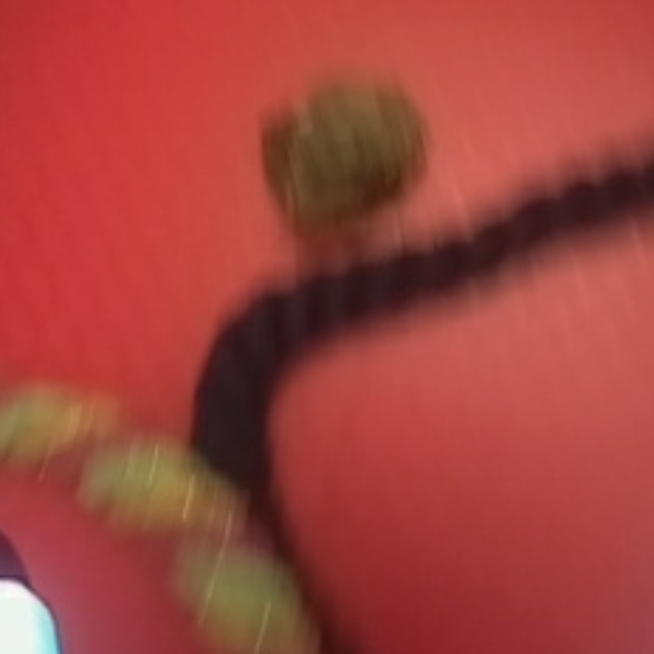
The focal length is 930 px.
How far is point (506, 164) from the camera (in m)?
0.23
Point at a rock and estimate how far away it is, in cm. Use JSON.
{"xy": [348, 147], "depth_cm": 20.7}
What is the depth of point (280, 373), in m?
0.22
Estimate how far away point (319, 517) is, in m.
0.22
